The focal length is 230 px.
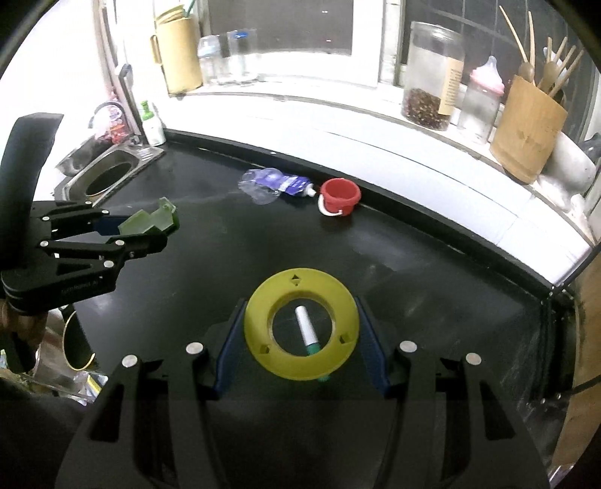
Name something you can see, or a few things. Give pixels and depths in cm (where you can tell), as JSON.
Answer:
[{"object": "white sill", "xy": [341, 91], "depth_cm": 36.0}, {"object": "green shell", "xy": [148, 222], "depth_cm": 16.9}, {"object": "yellow spool", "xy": [286, 361], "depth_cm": 10.0}, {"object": "glass jar", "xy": [432, 72]}, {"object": "baby bottle", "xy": [483, 98]}]

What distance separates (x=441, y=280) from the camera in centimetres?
31.5

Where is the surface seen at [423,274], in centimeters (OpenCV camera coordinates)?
(19.0, 4.3, 32.4)

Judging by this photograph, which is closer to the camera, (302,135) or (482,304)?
(482,304)

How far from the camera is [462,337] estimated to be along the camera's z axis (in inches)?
10.05

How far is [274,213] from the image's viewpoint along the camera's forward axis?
0.41 meters

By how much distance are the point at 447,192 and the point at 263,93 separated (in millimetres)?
378

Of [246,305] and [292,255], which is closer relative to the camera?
[246,305]

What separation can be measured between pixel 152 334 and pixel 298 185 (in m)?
0.35

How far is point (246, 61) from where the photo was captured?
1.327 ft

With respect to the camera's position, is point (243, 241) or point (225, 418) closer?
point (225, 418)

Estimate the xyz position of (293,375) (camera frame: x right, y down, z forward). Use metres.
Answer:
(-0.004, 0.061, 0.098)

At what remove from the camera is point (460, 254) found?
0.34 meters

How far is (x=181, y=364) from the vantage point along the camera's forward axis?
6.4cm

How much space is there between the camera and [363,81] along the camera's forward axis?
334 millimetres

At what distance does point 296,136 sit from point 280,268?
25.6cm

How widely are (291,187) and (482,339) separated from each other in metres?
0.42

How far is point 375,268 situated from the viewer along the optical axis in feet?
1.09
